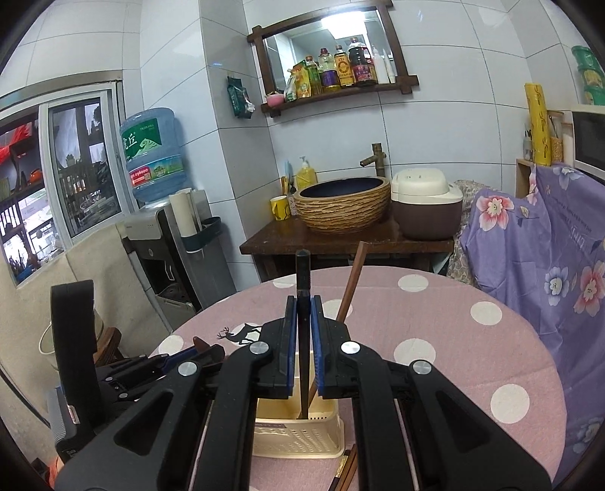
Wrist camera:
<question>Find the depth of the spot at pixel (287,345). [centimeters]</question>
<answer>8.1 cm</answer>
<question>Find the depth of the spot at pixel (427,181). [centimeters]</question>
<answer>56.5 cm</answer>
<question>Find the depth of the spot at pixel (438,204). [centimeters]</question>
<answer>55.9 cm</answer>
